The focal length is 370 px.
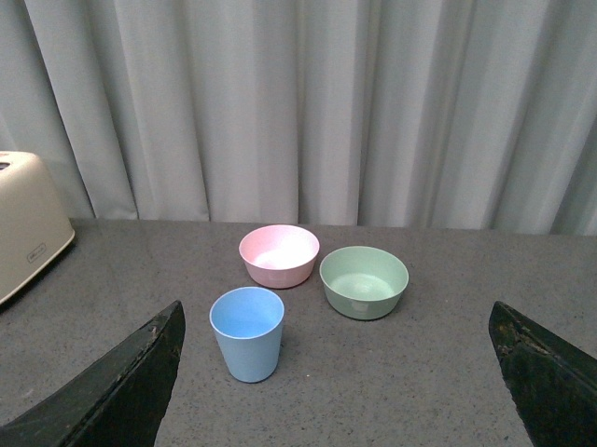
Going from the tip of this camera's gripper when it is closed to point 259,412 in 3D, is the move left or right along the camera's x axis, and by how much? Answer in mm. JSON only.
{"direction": "left", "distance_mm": 48}

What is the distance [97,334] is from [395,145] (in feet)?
1.781

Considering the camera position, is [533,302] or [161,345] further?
[533,302]

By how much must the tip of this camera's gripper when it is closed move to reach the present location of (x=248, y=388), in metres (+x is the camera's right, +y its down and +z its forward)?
(-0.063, 0.153, 0.303)

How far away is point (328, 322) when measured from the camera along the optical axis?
488 mm

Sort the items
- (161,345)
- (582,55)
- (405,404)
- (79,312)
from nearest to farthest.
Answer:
(161,345) < (405,404) < (79,312) < (582,55)

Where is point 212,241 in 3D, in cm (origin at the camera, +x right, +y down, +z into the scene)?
(-15.4, 2.4, 66.1)

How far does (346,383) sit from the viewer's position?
16.08 inches

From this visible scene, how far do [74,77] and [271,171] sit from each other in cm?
34.0

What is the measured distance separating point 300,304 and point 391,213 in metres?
0.297

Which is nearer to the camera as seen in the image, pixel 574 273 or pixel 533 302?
pixel 533 302

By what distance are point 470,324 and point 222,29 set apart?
0.543 metres

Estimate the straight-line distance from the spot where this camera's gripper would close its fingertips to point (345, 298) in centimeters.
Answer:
37.9

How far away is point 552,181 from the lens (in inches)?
25.45

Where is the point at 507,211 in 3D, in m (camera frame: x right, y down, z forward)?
(0.407, -0.032, 0.719)

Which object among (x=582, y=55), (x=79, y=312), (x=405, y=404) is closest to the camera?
(x=405, y=404)

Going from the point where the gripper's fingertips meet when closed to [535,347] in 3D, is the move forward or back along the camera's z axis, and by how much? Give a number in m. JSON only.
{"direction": "back", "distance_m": 0.019}

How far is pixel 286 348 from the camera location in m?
0.451

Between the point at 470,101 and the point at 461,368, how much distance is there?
0.430 meters

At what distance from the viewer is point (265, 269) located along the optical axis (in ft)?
1.715

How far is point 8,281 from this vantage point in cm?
51.6

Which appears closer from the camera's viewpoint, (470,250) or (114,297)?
(114,297)

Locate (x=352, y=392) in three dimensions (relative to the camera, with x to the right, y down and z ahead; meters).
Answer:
(0.057, 0.178, 0.399)

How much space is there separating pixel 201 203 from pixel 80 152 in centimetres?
22.1

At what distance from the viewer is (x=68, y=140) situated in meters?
0.652

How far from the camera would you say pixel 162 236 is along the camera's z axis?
0.677m

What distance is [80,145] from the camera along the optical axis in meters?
0.631
